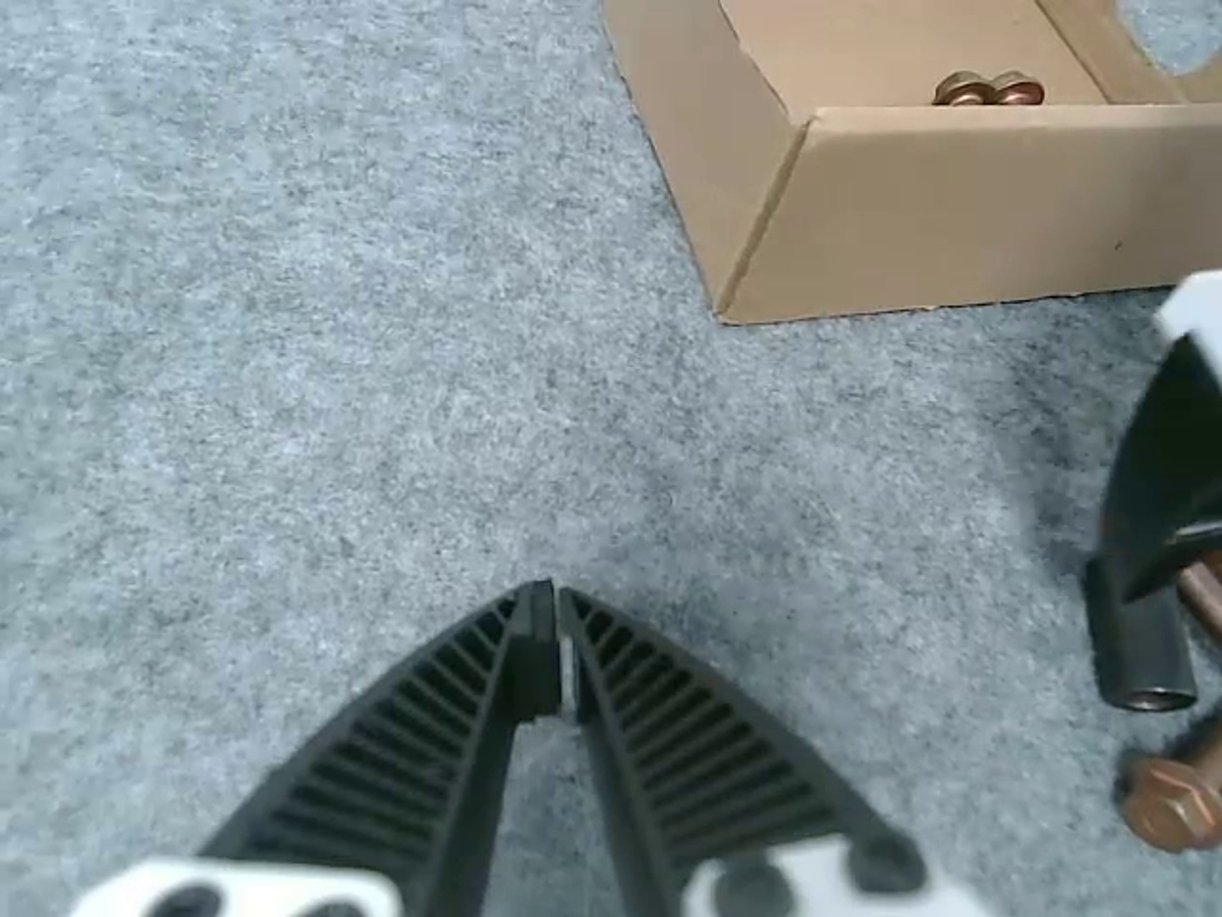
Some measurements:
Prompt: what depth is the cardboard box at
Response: 0.188m

